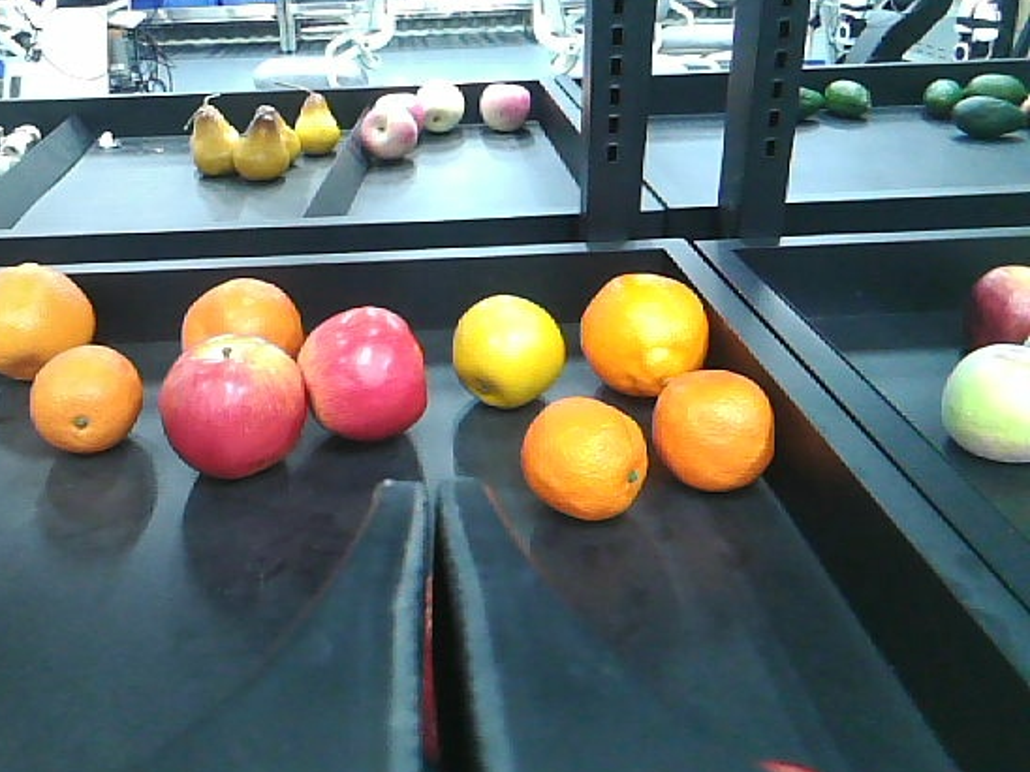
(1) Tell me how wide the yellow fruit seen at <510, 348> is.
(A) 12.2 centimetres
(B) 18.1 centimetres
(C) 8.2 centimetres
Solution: C
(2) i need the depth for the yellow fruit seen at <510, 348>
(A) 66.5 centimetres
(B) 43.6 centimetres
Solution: A
